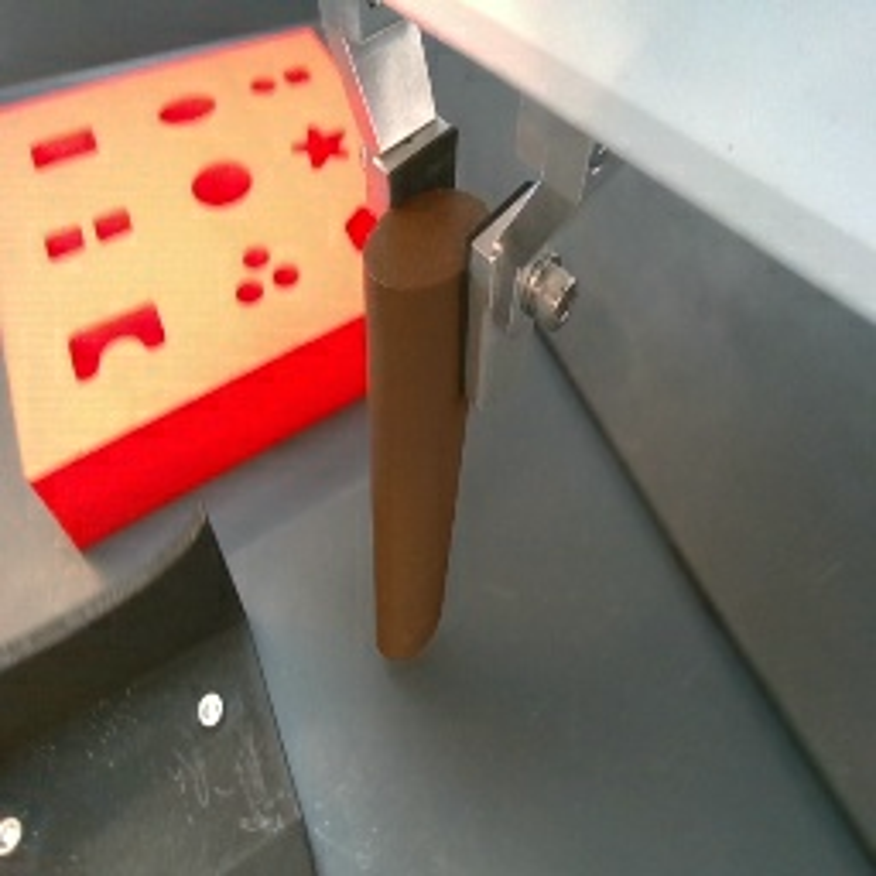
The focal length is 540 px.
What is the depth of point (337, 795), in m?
0.222
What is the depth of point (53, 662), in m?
0.191
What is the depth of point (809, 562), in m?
0.241
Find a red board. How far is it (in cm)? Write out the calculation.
Position in the image: (179, 265)
Edge pixels: (134, 78), (230, 463)
Apparent size = sqrt((230 - 134)**2 + (463 - 78)**2) = 397 px
Real size ~ 22.8 cm
Depth = focal length * real size / apparent size = 540 * 22.8 / 397 = 31.0 cm
